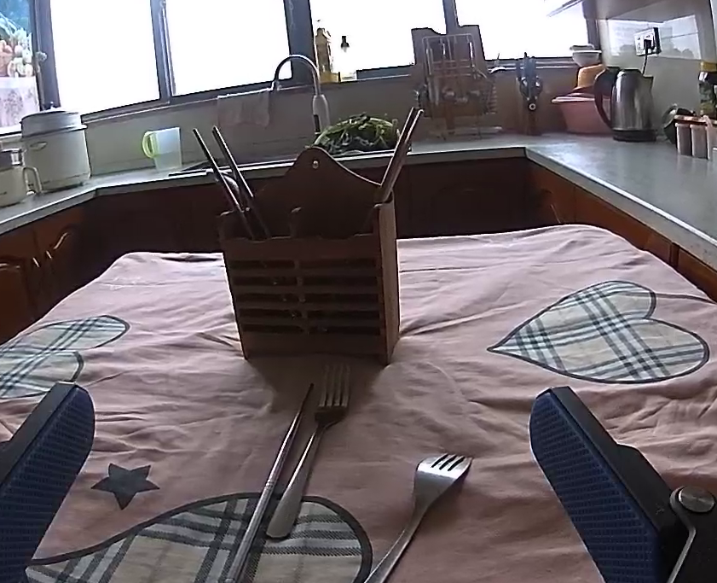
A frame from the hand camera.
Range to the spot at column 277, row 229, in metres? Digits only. 0.498
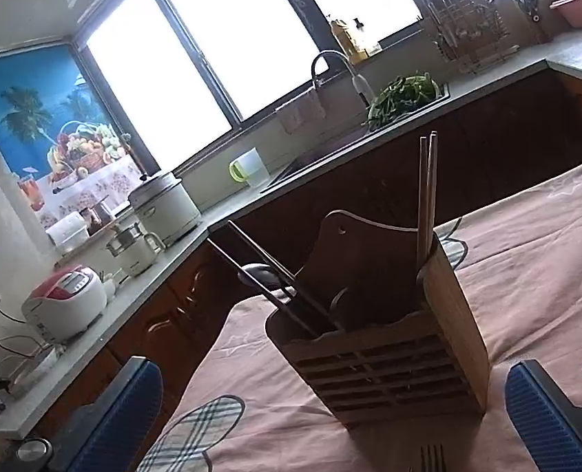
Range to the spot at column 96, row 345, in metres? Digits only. 1.134
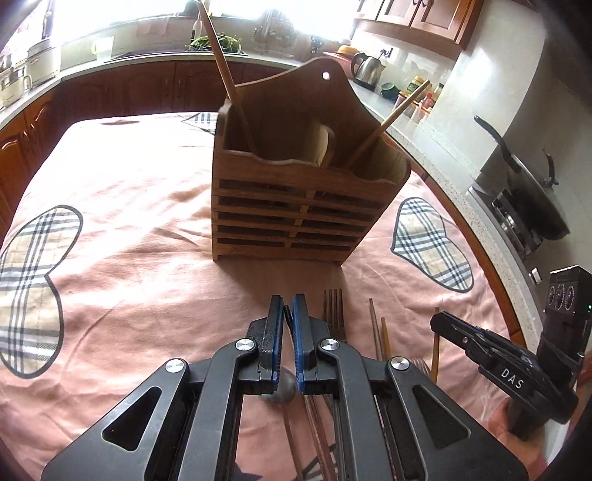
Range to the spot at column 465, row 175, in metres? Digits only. 0.553
